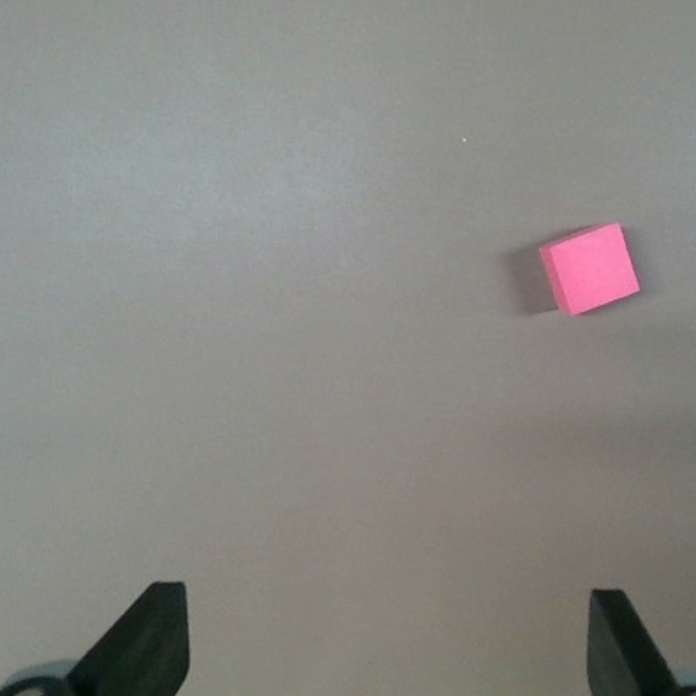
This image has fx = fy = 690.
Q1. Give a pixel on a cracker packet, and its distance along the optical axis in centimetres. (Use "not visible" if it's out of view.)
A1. not visible

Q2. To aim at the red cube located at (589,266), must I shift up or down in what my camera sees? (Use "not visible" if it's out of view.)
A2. up

